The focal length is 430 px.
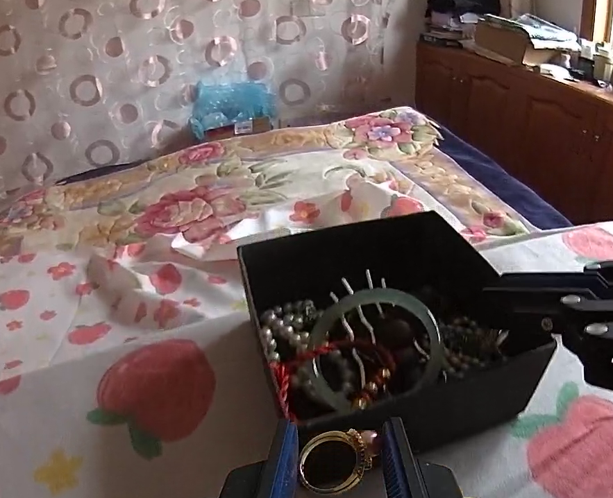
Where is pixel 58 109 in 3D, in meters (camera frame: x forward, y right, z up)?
(1.628, -1.113, 0.676)

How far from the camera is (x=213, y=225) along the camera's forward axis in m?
0.931

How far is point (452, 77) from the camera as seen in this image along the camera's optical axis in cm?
187.1

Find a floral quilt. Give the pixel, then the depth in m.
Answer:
(272, 179), 1.108 m

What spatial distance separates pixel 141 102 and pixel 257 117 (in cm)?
53.9

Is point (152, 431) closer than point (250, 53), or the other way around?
point (152, 431)

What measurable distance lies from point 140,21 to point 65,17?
344 mm

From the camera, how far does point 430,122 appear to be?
1.315m

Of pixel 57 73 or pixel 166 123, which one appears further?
pixel 166 123

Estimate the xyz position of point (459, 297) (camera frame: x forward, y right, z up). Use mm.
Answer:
(242, 91, -27)

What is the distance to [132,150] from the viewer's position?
187.3 centimetres

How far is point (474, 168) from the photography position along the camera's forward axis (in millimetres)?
1116

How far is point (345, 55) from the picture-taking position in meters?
1.942

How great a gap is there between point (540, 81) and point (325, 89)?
101.2 centimetres

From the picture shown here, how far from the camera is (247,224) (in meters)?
0.876

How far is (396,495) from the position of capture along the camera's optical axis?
0.078m

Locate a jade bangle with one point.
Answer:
(377, 338)

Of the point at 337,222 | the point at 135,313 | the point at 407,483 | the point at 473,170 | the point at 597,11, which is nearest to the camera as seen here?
the point at 407,483

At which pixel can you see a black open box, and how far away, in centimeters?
[480, 408], 17.6 centimeters

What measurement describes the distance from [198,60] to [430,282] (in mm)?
1867
